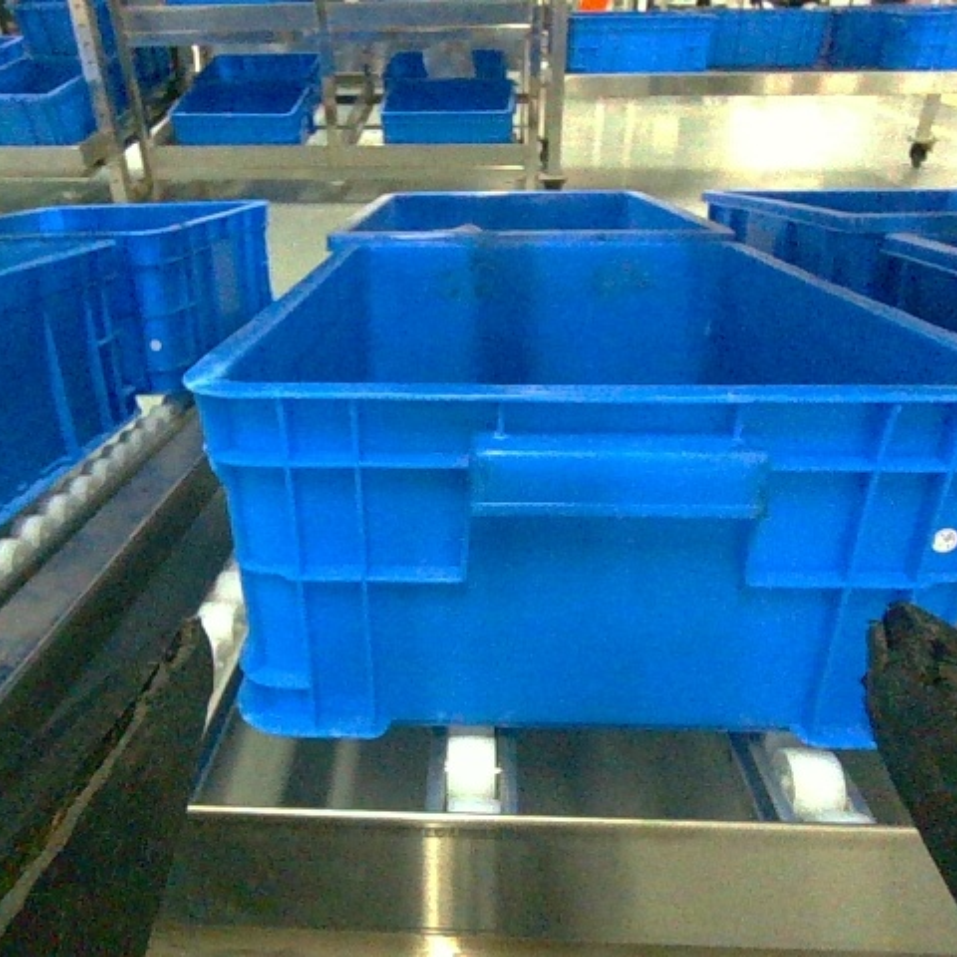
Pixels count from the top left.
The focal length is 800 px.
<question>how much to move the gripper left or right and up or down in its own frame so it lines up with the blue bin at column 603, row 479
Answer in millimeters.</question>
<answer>right by 44 mm; down by 63 mm</answer>
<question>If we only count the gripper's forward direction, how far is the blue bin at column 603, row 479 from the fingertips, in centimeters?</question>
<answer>16.3 cm</answer>
